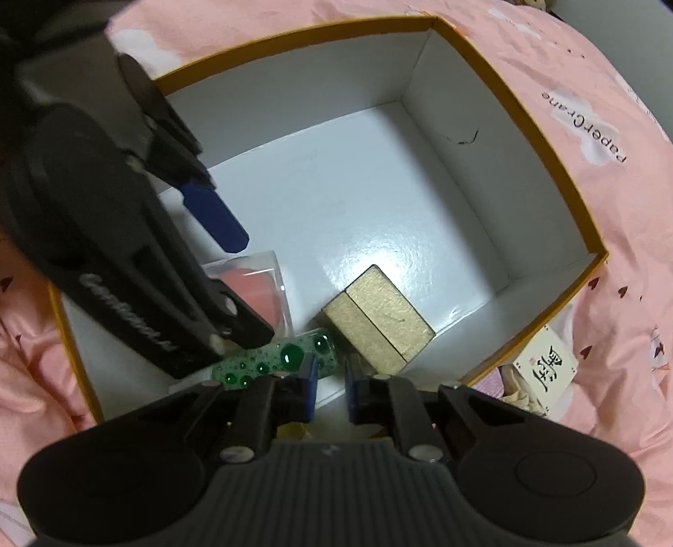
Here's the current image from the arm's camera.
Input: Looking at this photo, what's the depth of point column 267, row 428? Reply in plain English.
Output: The distance from the camera to point column 267, row 428 is 6.7 centimeters.
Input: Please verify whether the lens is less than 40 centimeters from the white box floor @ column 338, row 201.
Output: yep
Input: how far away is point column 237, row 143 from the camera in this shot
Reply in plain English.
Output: The distance between the lens and point column 237, row 143 is 23.2 centimeters.
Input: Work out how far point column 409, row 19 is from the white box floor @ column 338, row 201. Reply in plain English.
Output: The direct distance between point column 409, row 19 and the white box floor @ column 338, row 201 works out to 15.5 centimeters.
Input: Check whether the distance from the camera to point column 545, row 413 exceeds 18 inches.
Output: nope
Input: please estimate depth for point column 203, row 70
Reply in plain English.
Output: Along the camera's viewing axis, point column 203, row 70 is 14.6 centimeters out.
